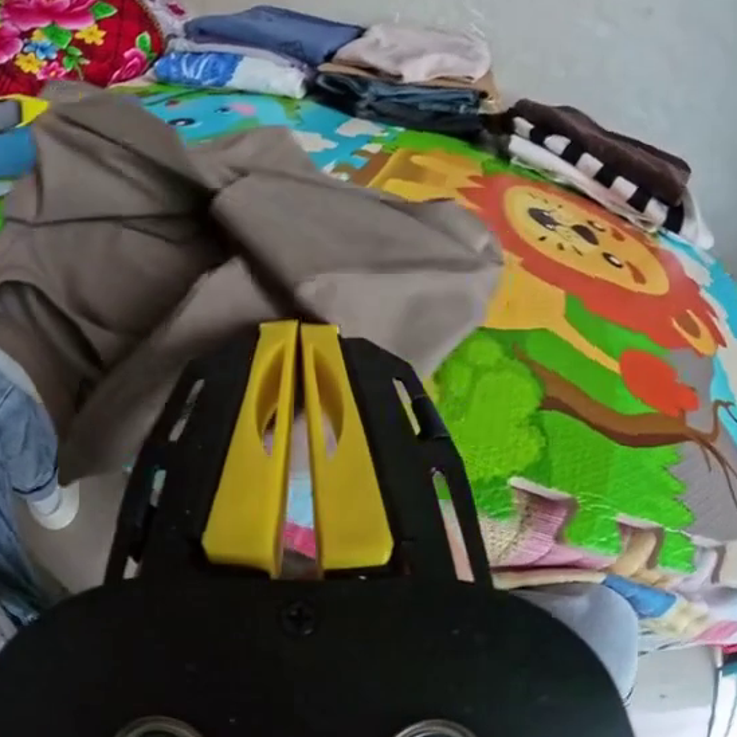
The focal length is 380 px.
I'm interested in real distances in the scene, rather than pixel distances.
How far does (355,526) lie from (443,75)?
84.9cm

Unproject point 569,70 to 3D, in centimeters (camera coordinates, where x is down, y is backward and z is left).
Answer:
(-81.0, -81.1, -62.9)

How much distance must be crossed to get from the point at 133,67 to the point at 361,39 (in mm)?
641

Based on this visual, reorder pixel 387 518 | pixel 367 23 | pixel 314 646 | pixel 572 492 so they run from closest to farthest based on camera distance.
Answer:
1. pixel 314 646
2. pixel 387 518
3. pixel 572 492
4. pixel 367 23

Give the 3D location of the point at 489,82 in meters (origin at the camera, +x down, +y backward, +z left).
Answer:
(-0.630, -0.700, -0.308)

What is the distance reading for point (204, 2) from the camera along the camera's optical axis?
2.630 ft

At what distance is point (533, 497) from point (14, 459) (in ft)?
2.548

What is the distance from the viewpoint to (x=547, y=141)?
2.073ft

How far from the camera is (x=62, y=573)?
2.033 feet

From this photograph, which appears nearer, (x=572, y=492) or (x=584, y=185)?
(x=572, y=492)

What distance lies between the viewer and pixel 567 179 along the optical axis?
0.659 m

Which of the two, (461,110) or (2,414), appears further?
(461,110)

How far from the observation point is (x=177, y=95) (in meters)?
0.649

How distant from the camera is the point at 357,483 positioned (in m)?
0.074

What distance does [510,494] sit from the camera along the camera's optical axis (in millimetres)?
241

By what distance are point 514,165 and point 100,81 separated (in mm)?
1033

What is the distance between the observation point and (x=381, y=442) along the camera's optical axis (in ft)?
0.269

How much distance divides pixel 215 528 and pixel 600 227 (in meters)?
0.711

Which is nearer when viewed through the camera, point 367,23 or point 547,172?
point 547,172

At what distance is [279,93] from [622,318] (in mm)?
825

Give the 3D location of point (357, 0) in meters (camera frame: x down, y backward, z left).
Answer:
(-1.057, -0.784, -0.027)

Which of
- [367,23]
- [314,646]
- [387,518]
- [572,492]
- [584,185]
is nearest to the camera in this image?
[314,646]

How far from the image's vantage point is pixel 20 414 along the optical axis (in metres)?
0.437
